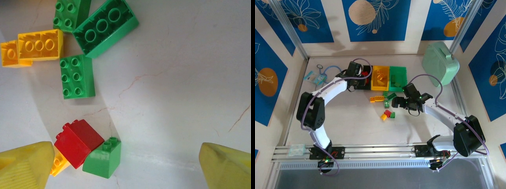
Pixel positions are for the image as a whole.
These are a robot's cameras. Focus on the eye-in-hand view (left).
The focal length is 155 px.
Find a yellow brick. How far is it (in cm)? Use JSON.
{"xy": [39, 45], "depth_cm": 18.5}
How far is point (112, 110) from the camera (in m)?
0.18
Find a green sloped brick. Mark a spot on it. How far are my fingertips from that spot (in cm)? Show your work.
Where the fingertips would meet: at (127, 149), depth ≈ 9.4 cm
Green sloped brick: at (103, 157), depth ≈ 15.4 cm
Forward = object depth - fingertip depth = 15.4 - 9.4 = 6.0 cm
Right of the fingertips ≈ -2.3 cm
Down from the fingertips ≈ 2.9 cm
Total distance = sqrt(forward^2 + right^2 + down^2) = sqrt(6.0^2 + (-2.3)^2 + 2.9^2) = 7.0 cm
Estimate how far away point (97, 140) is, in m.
0.18
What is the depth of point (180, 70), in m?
0.15
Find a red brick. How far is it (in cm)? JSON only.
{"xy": [78, 142], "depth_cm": 16.2}
